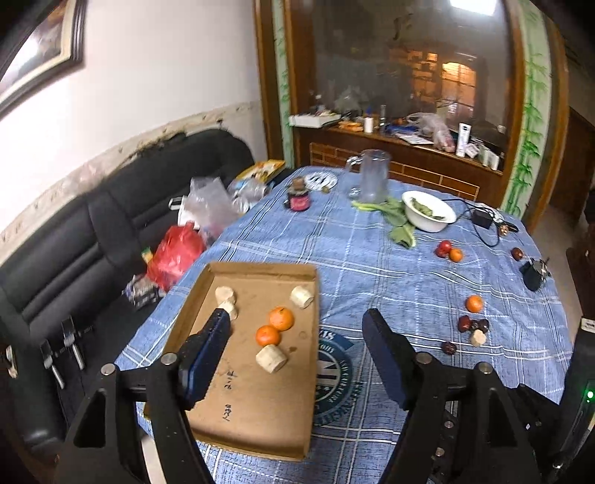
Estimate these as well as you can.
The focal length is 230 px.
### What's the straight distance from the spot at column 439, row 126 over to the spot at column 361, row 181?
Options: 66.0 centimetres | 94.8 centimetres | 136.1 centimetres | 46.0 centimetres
66.0 centimetres

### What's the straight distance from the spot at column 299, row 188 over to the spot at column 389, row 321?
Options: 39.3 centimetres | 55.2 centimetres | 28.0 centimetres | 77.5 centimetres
39.3 centimetres

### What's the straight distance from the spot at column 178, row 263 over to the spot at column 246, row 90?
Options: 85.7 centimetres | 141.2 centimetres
141.2 centimetres

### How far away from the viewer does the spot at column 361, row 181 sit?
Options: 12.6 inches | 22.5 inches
22.5 inches

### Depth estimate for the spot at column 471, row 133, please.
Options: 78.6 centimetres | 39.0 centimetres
78.6 centimetres

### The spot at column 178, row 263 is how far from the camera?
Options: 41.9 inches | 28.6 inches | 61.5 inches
28.6 inches

